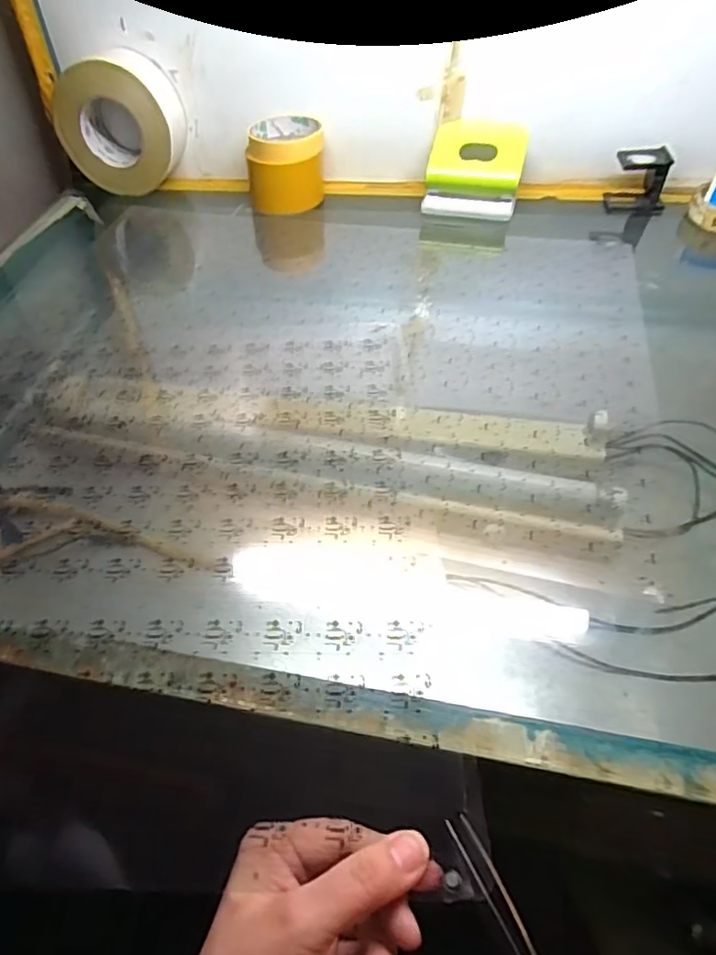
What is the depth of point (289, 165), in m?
0.602
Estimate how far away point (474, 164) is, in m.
0.573
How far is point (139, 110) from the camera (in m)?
0.629
